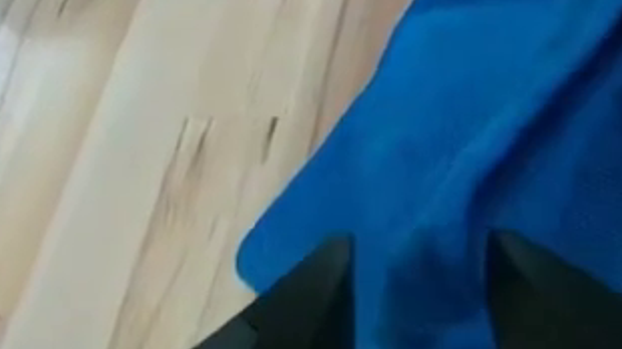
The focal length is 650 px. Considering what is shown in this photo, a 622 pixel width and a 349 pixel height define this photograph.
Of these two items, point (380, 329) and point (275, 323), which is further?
point (380, 329)

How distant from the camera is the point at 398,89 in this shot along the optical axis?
202 millimetres

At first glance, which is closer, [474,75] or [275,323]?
[275,323]

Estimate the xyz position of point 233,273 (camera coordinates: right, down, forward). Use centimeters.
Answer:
(-2.3, 3.1, 20.4)

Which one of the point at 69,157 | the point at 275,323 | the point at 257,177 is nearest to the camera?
the point at 275,323

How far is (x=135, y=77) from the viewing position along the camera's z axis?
0.26 meters

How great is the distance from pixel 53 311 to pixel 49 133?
0.253ft

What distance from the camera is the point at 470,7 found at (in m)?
0.21

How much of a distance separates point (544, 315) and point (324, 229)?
11.7 centimetres

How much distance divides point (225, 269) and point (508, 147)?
0.310ft

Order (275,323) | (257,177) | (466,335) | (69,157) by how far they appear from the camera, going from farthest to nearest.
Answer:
(69,157)
(257,177)
(466,335)
(275,323)

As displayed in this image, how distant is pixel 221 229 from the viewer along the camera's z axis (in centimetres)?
21.3

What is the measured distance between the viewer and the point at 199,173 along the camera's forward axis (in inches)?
8.95

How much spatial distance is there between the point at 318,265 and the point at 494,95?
116 millimetres

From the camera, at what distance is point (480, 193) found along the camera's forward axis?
16.9 centimetres

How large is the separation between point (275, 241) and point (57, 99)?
0.436 feet

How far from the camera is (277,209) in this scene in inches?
7.88

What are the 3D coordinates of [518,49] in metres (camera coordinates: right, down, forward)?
(0.063, -0.038, 0.191)

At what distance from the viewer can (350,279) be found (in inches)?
3.54

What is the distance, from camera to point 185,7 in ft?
0.89

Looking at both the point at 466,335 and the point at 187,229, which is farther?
the point at 187,229

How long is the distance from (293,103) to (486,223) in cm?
8.5

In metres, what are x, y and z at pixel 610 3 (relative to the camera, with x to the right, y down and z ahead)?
(0.083, -0.048, 0.173)
